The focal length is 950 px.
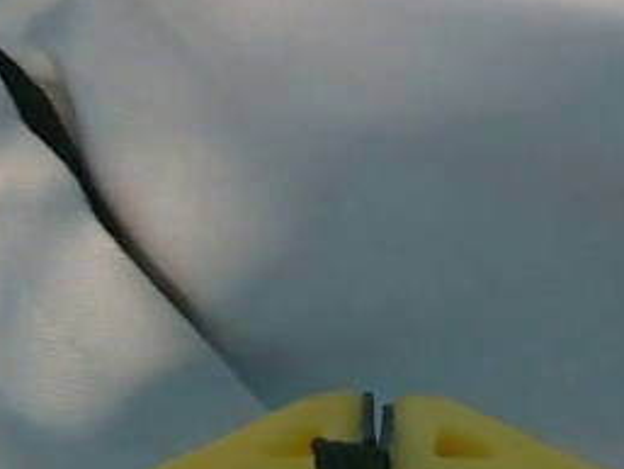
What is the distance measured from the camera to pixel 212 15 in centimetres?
16.3

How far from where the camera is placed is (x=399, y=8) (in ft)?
0.551

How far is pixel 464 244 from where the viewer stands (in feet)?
0.576

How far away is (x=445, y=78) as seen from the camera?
17.2cm

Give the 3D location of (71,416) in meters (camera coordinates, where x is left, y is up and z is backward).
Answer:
(0.038, -0.029, -0.160)

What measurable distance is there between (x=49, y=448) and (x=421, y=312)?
0.066 m

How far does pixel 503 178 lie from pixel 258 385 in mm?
58

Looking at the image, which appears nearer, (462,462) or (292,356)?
(462,462)

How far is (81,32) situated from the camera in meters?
0.159

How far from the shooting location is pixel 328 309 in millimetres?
171

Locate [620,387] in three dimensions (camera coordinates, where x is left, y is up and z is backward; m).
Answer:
(-0.057, -0.028, -0.176)

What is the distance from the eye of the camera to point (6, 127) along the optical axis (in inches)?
6.28

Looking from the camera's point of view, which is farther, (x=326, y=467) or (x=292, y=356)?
(x=292, y=356)

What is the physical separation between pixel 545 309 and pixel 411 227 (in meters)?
0.030

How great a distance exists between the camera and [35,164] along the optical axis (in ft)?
0.526

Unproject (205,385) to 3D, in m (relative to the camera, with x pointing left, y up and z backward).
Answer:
(0.018, -0.024, -0.163)

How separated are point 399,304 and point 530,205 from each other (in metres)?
0.031

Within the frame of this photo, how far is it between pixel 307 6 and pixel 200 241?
45 mm

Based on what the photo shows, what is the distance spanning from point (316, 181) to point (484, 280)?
36 mm

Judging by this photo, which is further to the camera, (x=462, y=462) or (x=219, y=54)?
(x=219, y=54)

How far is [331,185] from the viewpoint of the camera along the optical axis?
17.0 cm
